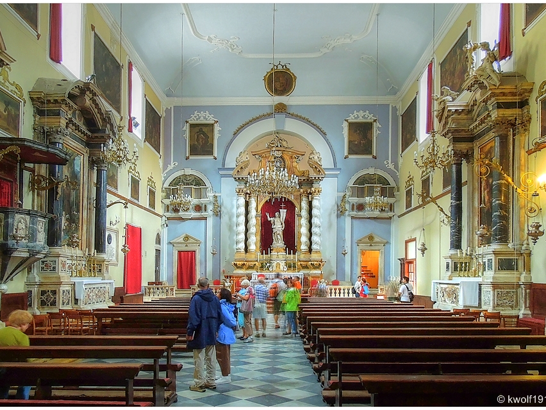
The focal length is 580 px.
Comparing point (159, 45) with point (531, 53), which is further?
point (159, 45)

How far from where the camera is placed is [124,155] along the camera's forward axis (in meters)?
14.3

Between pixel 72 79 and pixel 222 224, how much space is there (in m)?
11.1

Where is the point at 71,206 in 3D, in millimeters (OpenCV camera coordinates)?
(-4720, 45, 13466)

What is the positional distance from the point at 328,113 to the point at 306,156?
93.5 inches

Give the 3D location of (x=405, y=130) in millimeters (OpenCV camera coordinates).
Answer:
(5244, -2932, 22798)

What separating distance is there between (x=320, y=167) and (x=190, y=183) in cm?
551

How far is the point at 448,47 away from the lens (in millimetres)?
17109

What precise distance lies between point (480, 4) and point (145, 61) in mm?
11740

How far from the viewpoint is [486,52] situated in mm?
12510

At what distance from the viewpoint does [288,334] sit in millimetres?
12754

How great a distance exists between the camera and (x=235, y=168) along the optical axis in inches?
941

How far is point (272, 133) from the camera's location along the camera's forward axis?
81.2 feet

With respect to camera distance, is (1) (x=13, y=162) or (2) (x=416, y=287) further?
(2) (x=416, y=287)

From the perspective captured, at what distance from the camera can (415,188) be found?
21031mm

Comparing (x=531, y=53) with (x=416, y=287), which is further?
(x=416, y=287)

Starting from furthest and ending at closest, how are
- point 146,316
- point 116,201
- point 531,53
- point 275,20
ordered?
point 275,20, point 116,201, point 531,53, point 146,316

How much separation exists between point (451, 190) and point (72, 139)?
951 centimetres

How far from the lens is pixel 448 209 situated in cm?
1662

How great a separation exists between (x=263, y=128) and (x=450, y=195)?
1086cm

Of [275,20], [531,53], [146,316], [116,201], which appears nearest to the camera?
[146,316]

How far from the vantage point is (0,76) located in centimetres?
1062

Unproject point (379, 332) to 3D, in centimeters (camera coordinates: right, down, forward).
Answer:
(133, 158, 718)
